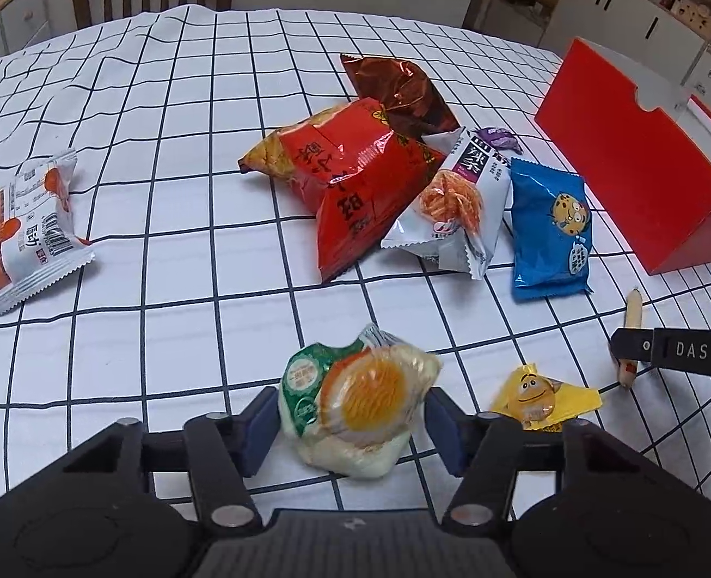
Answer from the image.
larger camera distance the point at (267, 495) or the point at (485, 388): The point at (485, 388)
larger camera distance the point at (273, 396) or the point at (98, 78): The point at (98, 78)
larger camera distance the point at (188, 133) or the point at (311, 411): The point at (188, 133)
depth to the point at (405, 157): 19.2 centimetres
spatial distance the point at (405, 157) to the point at (188, 133): 15.8 centimetres
distance the point at (485, 388) to the point at (273, 396): 10.7 centimetres
